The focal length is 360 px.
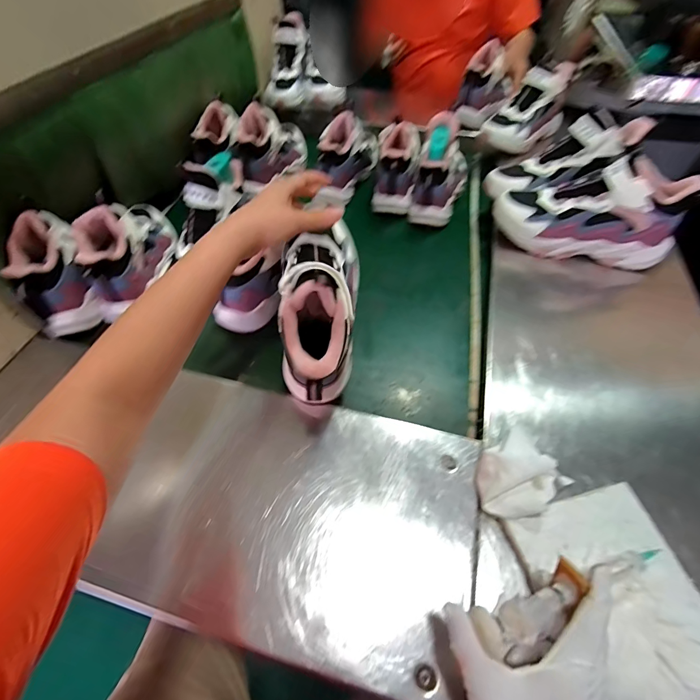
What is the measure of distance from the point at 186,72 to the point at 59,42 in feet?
0.638

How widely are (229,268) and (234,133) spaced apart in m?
0.505

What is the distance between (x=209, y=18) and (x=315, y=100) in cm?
26.5

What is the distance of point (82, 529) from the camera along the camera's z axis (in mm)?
212

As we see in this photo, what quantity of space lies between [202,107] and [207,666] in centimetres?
92.7

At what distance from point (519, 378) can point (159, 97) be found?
841 mm

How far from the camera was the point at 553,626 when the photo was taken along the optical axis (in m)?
0.264

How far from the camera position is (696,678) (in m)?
0.271

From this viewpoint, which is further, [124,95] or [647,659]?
[124,95]

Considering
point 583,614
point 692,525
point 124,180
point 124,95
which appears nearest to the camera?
point 583,614

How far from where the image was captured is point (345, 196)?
756 millimetres

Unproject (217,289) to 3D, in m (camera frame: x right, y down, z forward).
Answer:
(-0.126, -0.058, 0.343)

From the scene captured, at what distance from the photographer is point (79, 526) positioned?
21.2 centimetres

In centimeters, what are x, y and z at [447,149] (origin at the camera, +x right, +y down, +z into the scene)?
(17.7, -36.3, 65.3)

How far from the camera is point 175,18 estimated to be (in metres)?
0.630

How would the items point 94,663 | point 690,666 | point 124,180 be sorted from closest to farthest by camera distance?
1. point 690,666
2. point 94,663
3. point 124,180

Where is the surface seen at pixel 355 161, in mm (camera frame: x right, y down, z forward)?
(12, -384, 735)

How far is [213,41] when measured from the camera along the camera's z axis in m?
0.723

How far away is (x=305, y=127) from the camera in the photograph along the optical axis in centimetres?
97.2

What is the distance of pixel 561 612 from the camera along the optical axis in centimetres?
26.7

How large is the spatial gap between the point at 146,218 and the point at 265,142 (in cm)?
26.6

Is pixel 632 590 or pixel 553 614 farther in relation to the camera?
pixel 632 590
